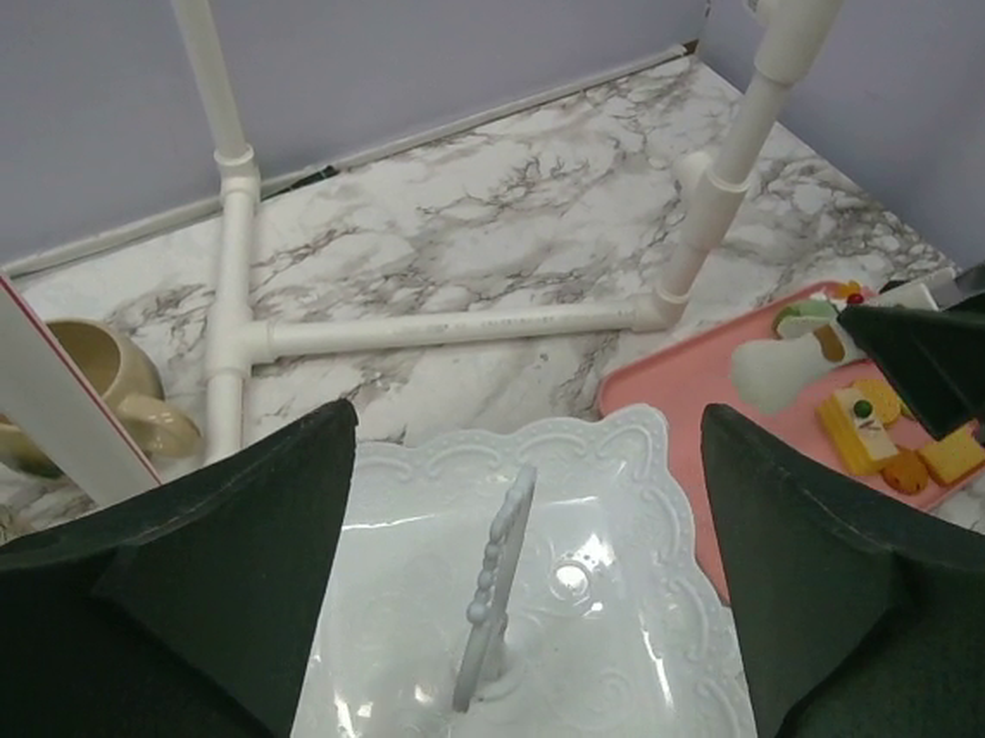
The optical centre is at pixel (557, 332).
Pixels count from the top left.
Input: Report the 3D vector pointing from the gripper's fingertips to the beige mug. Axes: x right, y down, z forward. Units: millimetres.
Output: (-287, 5, 297)
